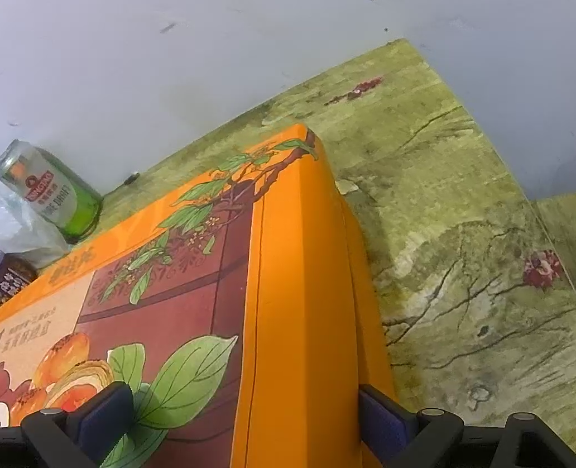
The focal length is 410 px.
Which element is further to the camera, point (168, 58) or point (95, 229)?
point (95, 229)

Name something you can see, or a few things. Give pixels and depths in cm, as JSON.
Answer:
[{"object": "white wall", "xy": [128, 37], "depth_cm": 41.0}]

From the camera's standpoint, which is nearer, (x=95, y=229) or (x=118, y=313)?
(x=118, y=313)

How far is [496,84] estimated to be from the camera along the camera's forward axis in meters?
0.474

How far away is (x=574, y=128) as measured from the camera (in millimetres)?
515

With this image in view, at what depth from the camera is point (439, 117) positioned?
0.328 m

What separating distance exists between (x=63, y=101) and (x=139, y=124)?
4.14 inches

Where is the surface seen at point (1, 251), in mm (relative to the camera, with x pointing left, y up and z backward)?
(406, -12, -497)

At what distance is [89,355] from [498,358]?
0.204m

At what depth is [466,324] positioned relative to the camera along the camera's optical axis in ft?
0.708

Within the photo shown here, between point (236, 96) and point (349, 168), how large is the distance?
20.9 centimetres

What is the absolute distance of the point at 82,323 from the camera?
0.187 metres

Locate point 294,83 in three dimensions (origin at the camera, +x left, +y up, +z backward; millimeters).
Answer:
(-11, 178, -474)

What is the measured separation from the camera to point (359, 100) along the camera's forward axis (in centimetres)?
39.7

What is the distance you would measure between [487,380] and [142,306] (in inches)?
6.87

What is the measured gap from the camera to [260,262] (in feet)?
0.495

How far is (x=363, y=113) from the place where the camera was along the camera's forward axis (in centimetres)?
38.0

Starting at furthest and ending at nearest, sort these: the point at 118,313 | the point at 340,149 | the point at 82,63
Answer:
1. the point at 82,63
2. the point at 340,149
3. the point at 118,313
